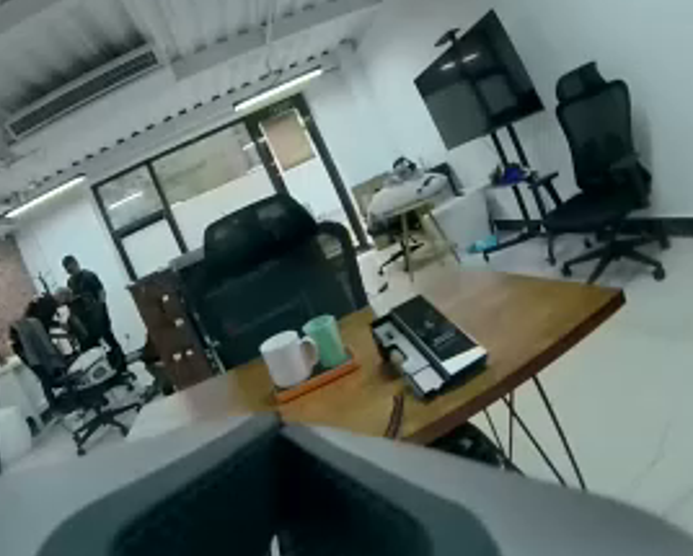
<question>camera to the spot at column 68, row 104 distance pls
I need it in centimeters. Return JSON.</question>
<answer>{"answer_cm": 220.7}</answer>
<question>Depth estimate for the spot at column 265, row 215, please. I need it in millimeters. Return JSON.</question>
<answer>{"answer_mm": 1073}</answer>
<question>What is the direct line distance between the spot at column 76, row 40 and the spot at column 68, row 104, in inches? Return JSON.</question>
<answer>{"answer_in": 19.1}</answer>
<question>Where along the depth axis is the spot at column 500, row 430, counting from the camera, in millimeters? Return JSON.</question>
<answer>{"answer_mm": 1294}</answer>
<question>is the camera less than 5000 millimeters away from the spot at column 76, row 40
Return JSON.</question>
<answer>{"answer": true}</answer>
